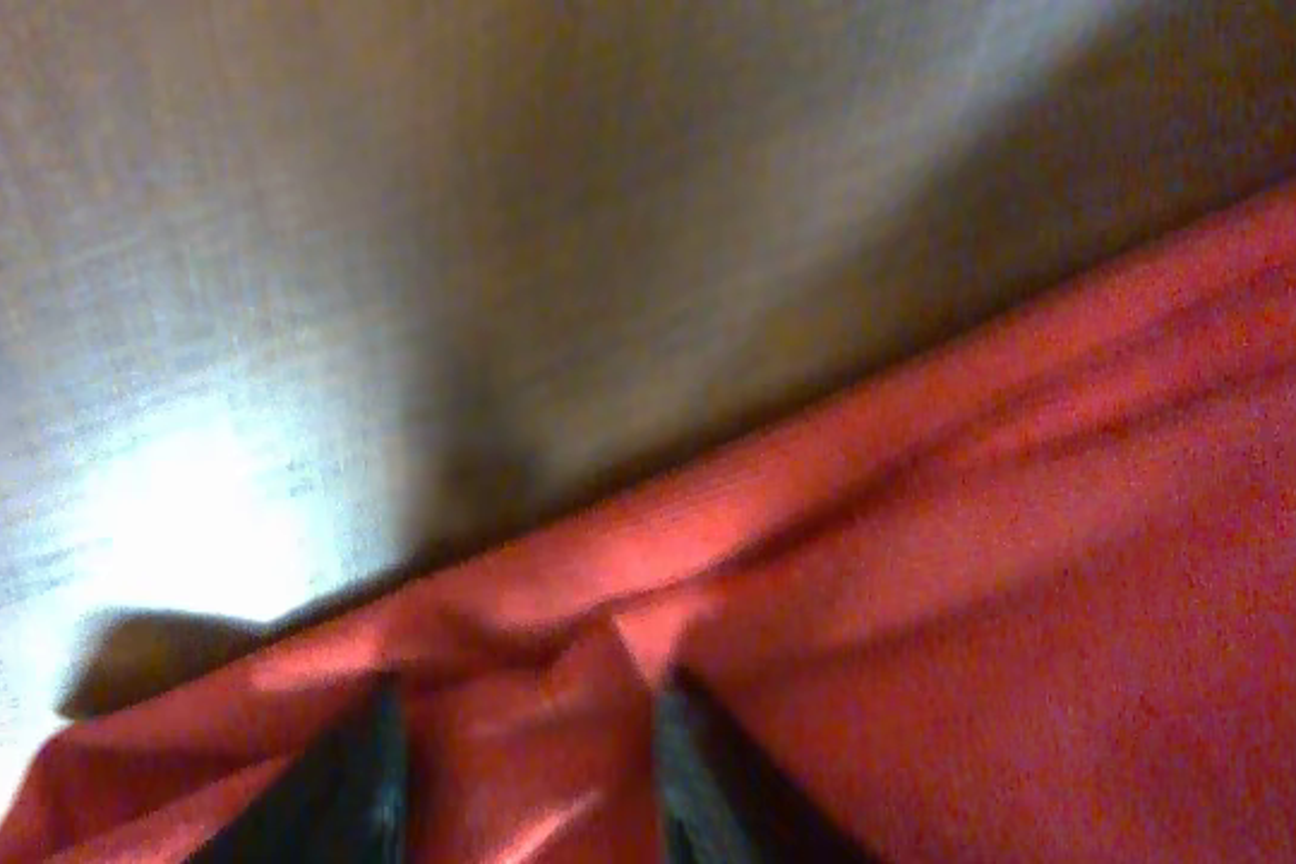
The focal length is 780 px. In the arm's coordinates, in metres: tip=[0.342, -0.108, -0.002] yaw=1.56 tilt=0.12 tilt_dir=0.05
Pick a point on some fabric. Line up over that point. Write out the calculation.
Fabric: pixel (963, 577)
Spot straight below the gripper: (529, 692)
Offset right in the picture ≈ 0.051 m
Offset up in the picture ≈ 0.018 m
Picture right, in the arm's axes = (cos(yaw), sin(yaw)) = (cos(1.56), sin(1.56)) = (0.011, 1.000)
Picture up, in the arm's axes = (-sin(yaw), cos(yaw)) = (-1.000, 0.011)
Move = offset right × picture right + offset up × picture up = 0.051 × (0.011, 1.000) + 0.018 × (-1.000, 0.011) = (-0.017, 0.051) m
Goal = tip + move = (0.342, -0.108) + (-0.017, 0.051) = (0.325, -0.057) m
Length of the move = √((-0.017)² + 0.051²) = 0.054 m
Lined up to begin with (within 0.02 m)? 0.054 ≥ 0.02, so no
